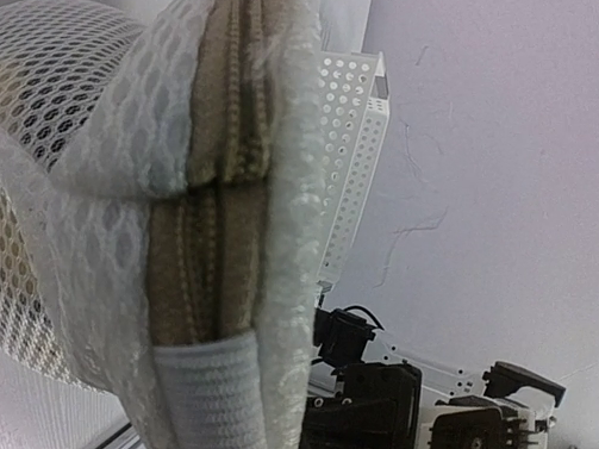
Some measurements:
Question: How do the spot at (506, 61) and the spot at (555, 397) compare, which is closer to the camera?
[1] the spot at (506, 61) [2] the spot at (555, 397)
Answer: [2]

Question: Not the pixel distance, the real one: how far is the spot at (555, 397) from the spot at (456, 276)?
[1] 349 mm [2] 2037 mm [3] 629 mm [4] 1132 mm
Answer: [1]

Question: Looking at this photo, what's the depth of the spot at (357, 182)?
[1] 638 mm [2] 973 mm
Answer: [1]

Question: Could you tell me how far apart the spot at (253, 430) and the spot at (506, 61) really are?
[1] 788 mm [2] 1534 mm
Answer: [1]

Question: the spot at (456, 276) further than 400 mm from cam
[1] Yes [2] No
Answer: [1]

